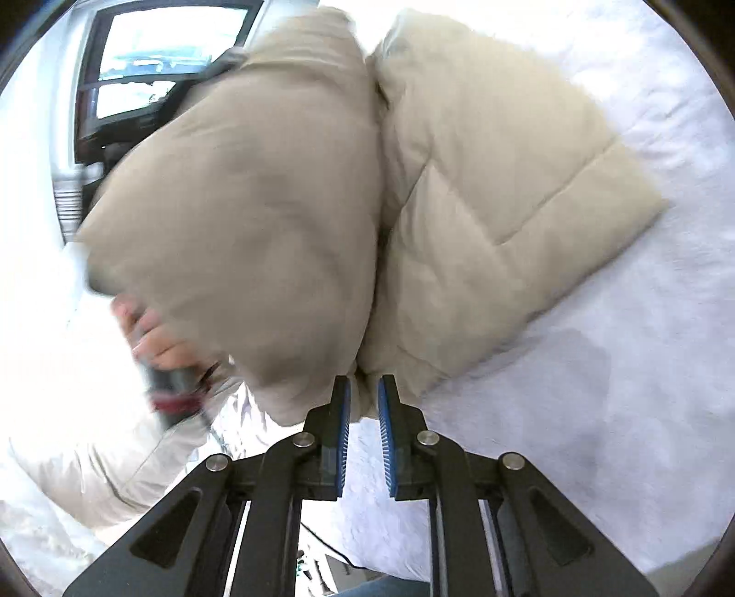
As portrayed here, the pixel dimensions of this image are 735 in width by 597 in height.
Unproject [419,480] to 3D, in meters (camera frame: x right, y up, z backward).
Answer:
(0.015, -0.043, -0.063)

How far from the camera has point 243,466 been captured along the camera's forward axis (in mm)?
66

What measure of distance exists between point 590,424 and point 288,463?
5.31 inches

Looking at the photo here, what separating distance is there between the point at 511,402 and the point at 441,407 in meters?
0.05

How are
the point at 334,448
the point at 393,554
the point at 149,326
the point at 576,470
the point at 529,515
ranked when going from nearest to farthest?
the point at 529,515 < the point at 334,448 < the point at 576,470 < the point at 149,326 < the point at 393,554

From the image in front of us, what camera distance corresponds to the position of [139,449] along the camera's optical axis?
0.12 metres

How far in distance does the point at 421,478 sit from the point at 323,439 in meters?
0.03

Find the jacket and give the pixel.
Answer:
(483, 207)

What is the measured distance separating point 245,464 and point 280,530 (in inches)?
1.13

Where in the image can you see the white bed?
(597,368)

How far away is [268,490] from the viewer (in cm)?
5.3

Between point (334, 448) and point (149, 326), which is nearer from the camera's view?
point (334, 448)

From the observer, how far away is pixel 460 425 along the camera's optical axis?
15.3cm

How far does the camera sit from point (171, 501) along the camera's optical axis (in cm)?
4.6

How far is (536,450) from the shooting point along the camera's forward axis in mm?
121

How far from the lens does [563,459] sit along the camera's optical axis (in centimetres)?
10.5

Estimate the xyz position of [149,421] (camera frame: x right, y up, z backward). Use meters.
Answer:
(-0.119, -0.061, -0.119)

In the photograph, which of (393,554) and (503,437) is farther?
(393,554)

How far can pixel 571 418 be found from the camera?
10.6 cm
